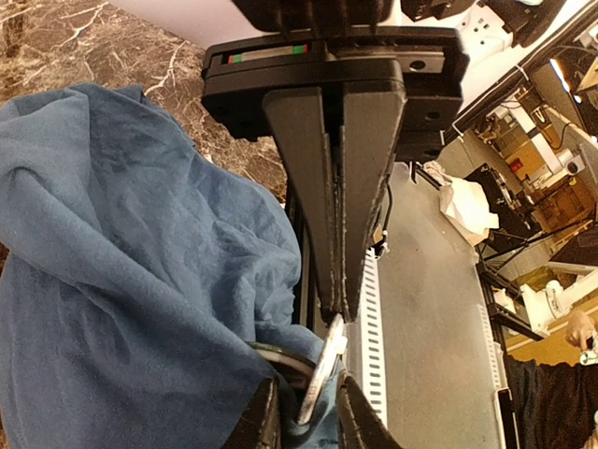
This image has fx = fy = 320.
The point at (562, 130) nearer to the lens than the point at (495, 29)? Write 1 for yes and 0 for no. -> 0
The point at (52, 32) nearer to the lens than the point at (105, 409)? Write 1 for yes and 0 for no. -> 0
The point at (392, 272) nearer to the lens than the point at (529, 312)? Write 1 for yes and 0 for no. -> 1
distance camera the point at (232, 47) -> 4.3 in.
